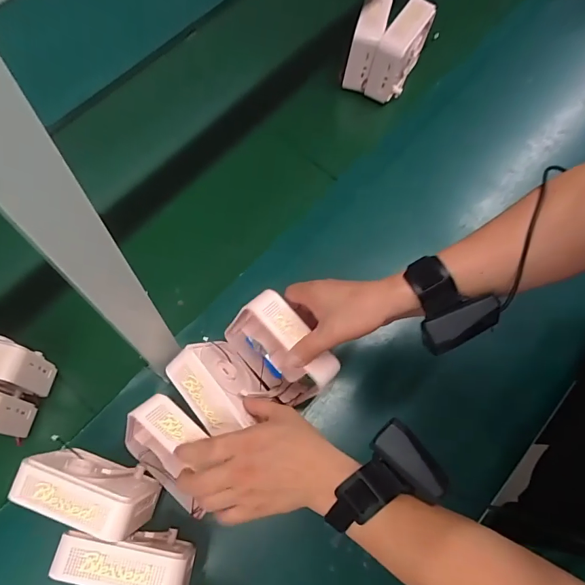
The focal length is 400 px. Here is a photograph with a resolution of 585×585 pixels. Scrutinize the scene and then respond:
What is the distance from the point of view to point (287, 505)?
0.346 metres

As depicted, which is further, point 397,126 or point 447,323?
point 397,126

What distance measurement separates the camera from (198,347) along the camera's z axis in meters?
0.449

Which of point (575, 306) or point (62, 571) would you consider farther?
point (575, 306)

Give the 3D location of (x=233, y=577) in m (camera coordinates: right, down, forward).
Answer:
(-0.069, 0.331, 0.417)

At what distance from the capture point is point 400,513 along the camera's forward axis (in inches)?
12.15

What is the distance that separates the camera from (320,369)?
0.431 m

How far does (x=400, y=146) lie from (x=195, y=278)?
1.286 ft

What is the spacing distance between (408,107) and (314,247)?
301 millimetres

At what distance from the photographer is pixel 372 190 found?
639mm

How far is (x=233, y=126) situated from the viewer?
2.268ft

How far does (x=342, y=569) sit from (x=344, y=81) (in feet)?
2.396

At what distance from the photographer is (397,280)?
40.9 cm

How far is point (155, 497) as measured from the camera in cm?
41.1

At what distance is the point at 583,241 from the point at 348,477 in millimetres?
280

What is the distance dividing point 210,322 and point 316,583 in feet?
1.149

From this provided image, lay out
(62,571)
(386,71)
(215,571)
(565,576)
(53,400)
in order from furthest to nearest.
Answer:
(386,71) → (53,400) → (215,571) → (62,571) → (565,576)

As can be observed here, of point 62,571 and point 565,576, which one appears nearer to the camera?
point 565,576

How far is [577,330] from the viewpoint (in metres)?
0.586

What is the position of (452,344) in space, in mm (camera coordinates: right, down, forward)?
(145, 51, 375)

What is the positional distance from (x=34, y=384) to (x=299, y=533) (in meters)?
0.366

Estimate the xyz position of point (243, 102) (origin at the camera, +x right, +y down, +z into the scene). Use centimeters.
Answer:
(-8.3, -29.6, 70.0)

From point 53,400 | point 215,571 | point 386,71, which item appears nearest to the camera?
point 215,571
